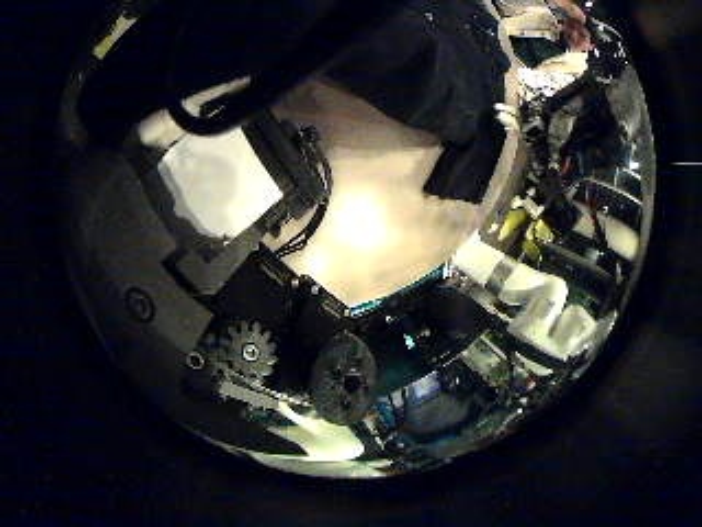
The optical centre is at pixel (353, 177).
The distance between the lens and the spot at pixel (345,262) is 20.0 cm.
Going straight from the spot at pixel (455,233) to the spot at pixel (422,181) covers 14.5 cm.
Measured from the camera, the spot at pixel (477,185) is 24.0 cm away.
The camera is separated from the spot at pixel (382,124) by 17.8 cm.
Along the camera's viewing axis, the spot at pixel (483,279) is 27.1 cm out.
